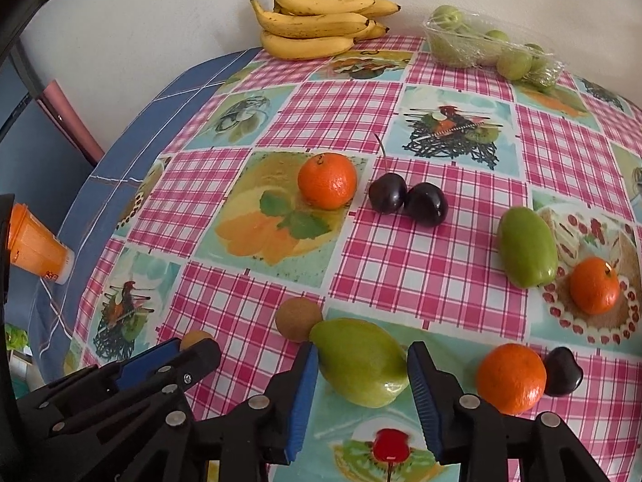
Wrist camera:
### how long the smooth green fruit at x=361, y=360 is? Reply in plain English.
My estimate is 1.9 inches.

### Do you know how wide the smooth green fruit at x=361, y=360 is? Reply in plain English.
Just about 1.3 inches.

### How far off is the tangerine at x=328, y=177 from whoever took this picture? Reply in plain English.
Somewhere near 6.6 inches.

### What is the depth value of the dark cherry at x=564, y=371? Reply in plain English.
It's 4.4 inches away.

